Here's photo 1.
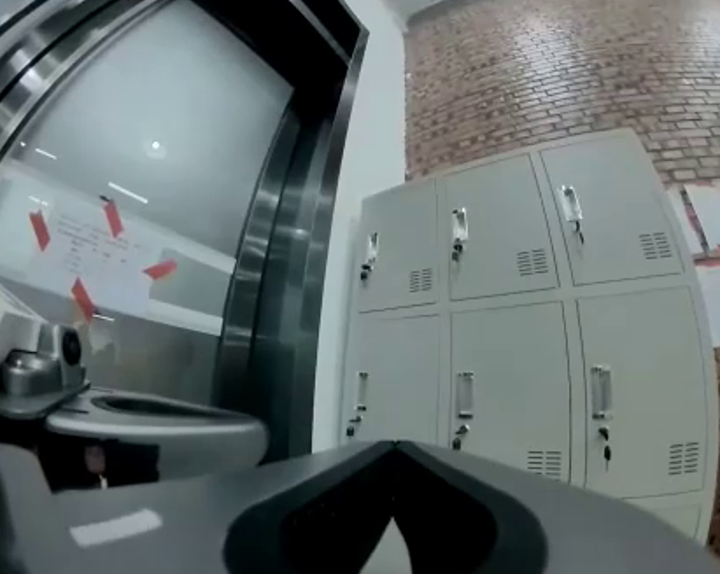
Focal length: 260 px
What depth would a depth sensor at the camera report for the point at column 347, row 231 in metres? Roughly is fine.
0.92
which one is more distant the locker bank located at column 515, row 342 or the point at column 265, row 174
point at column 265, row 174
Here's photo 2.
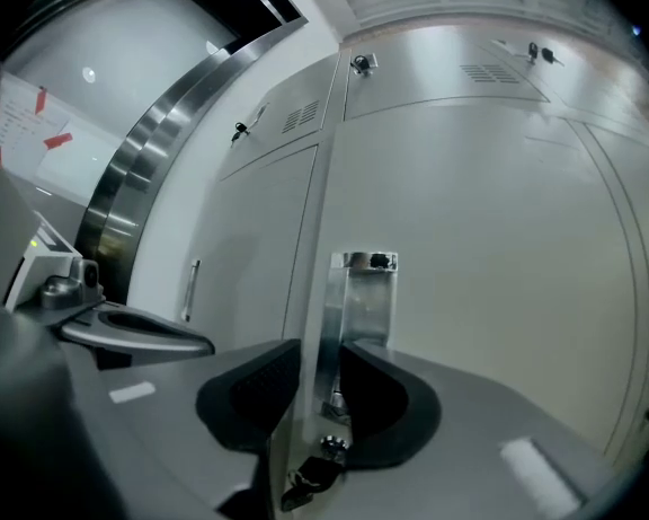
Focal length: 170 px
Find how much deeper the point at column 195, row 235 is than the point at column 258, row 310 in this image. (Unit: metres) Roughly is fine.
0.15
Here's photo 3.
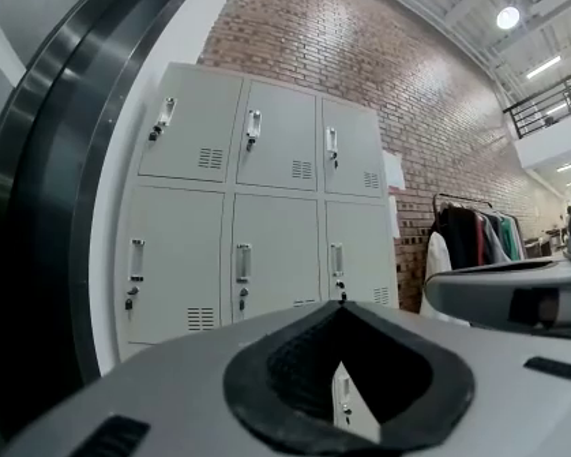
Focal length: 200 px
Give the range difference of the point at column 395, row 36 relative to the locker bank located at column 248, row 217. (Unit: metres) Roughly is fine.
1.07
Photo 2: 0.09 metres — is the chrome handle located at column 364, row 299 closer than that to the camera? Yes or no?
no
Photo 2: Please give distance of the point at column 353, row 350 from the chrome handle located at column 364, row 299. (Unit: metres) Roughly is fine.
0.03
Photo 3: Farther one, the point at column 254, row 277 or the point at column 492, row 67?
point at column 492, row 67
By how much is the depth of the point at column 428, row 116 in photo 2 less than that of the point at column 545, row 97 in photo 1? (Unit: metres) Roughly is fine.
0.95
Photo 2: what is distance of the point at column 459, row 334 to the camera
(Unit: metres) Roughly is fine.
0.08
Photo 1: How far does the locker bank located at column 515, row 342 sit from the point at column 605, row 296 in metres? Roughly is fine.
0.22
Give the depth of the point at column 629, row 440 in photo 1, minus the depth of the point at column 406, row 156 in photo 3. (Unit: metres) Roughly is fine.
-1.08
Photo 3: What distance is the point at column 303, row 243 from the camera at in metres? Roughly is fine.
0.64
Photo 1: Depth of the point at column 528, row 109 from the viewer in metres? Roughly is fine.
1.12
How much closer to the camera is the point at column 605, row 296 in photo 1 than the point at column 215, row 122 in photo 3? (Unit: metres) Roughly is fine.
0.21
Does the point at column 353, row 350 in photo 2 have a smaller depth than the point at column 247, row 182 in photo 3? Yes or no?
yes
